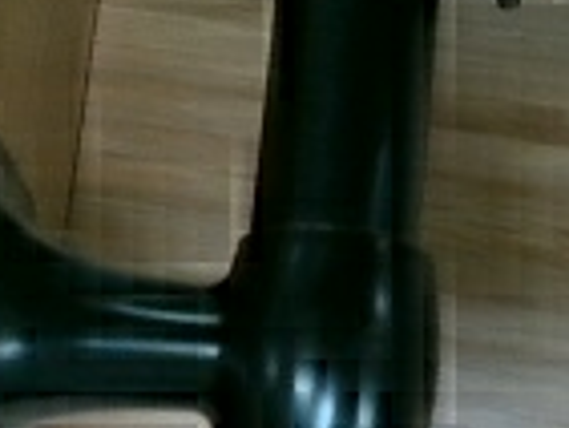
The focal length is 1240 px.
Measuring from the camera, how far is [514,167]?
21.8cm

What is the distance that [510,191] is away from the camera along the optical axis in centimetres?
21.7

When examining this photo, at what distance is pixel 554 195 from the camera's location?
0.216 meters

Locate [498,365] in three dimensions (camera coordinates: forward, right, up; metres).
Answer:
(0.210, 0.036, -0.026)

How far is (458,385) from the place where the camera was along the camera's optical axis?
0.688 feet

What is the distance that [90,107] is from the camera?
0.225m

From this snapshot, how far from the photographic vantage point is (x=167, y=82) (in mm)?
225

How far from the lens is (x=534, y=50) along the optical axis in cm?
22.3

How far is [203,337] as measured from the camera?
112mm

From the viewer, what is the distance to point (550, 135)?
0.219 meters
